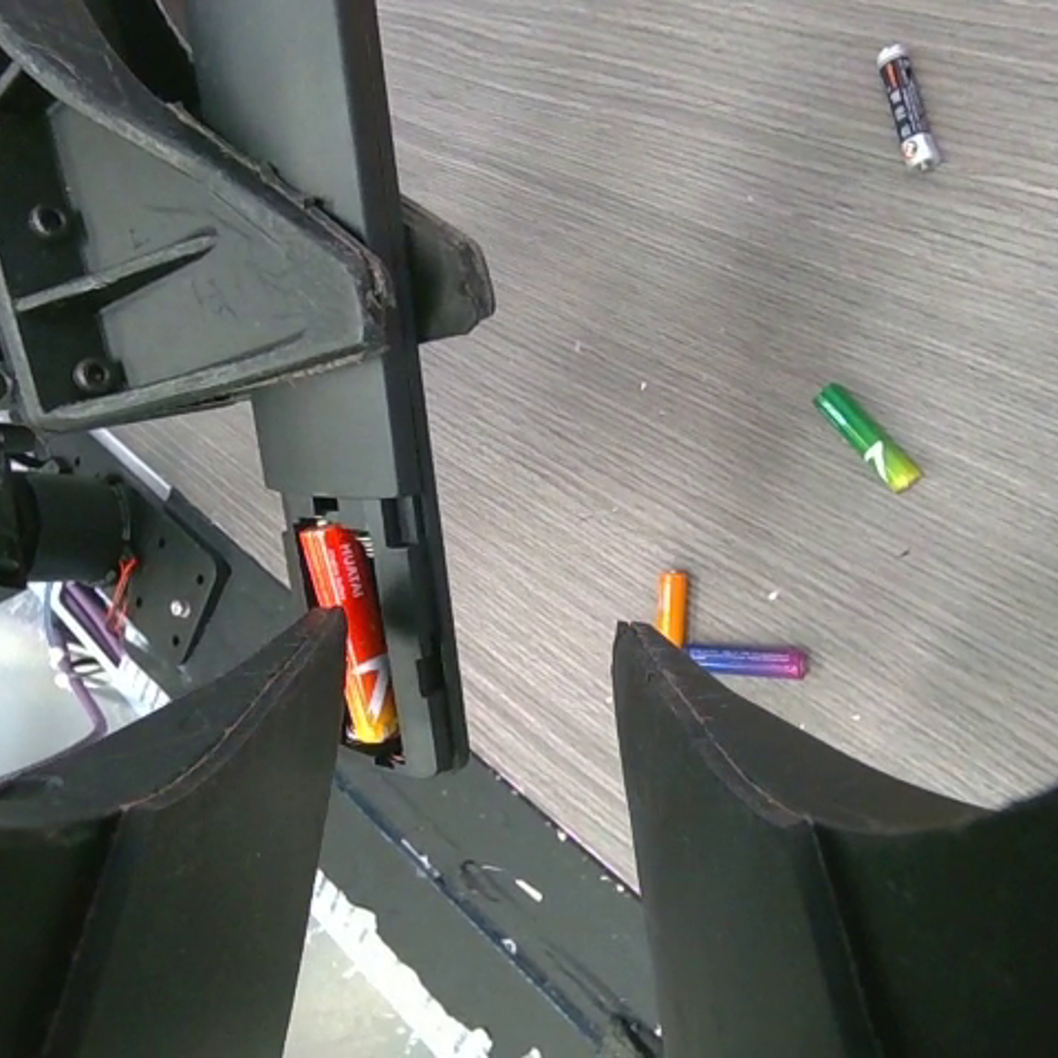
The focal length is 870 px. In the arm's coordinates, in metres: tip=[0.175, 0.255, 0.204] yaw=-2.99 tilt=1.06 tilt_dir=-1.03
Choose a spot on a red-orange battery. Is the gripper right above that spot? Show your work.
Red-orange battery: at (336, 556)
Going straight down, the gripper lands at: (787, 610)
Offset right in the image ≈ -0.025 m
Offset up in the image ≈ 0.014 m
Image right, in the arm's axes = (cos(yaw), sin(yaw)) = (cos(-2.99), sin(-2.99)) = (-0.989, -0.151)
Image up, in the arm's axes = (-sin(yaw), cos(yaw)) = (0.151, -0.989)
Move = offset right × image right + offset up × image up = -0.025 × (-0.989, -0.151) + 0.014 × (0.151, -0.989) = (0.027, -0.010) m
New position = tip + move = (0.175, 0.255) + (0.027, -0.010) = (0.202, 0.245) m
Length of the move = √(0.027² + (-0.010)²) = 0.029 m
Lined up (within 0.02 m)? 0.029 ≥ 0.02, so no
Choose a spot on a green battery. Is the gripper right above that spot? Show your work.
Green battery: at (834, 402)
Going straight down, the gripper lands at: (787, 610)
Offset right in the image ≈ 0.020 m
Offset up in the image ≈ 0.070 m
Image right, in the arm's axes = (cos(yaw), sin(yaw)) = (cos(-2.99), sin(-2.99)) = (-0.989, -0.151)
Image up, in the arm's axes = (-sin(yaw), cos(yaw)) = (0.151, -0.989)
Move = offset right × image right + offset up × image up = 0.020 × (-0.989, -0.151) + 0.070 × (0.151, -0.989) = (-0.009, -0.072) m
New position = tip + move = (0.175, 0.255) + (-0.009, -0.072) = (0.166, 0.183) m
Length of the move = √((-0.009)² + (-0.072)²) = 0.073 m
Lined up (within 0.02 m)? 0.073 ≥ 0.02, so no
